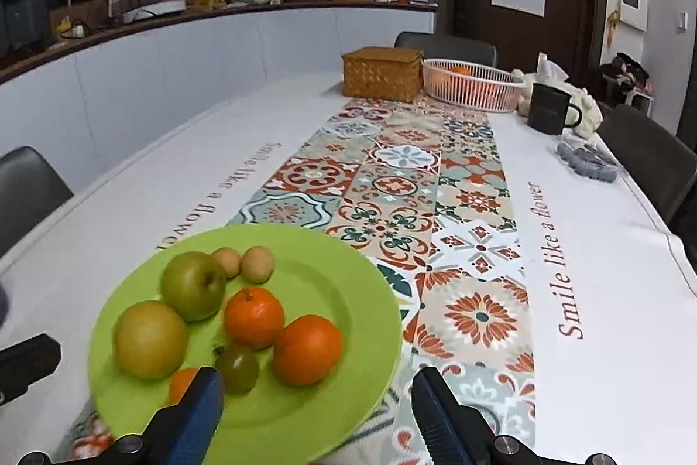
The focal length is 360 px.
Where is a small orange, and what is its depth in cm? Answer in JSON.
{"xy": [307, 349], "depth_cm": 19.3}
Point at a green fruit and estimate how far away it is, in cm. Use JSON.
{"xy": [151, 336], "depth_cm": 19.9}
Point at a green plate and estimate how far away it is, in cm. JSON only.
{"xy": [275, 428], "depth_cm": 18.5}
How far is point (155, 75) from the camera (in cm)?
106.4
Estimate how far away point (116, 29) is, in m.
0.834
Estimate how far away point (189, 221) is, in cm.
36.8
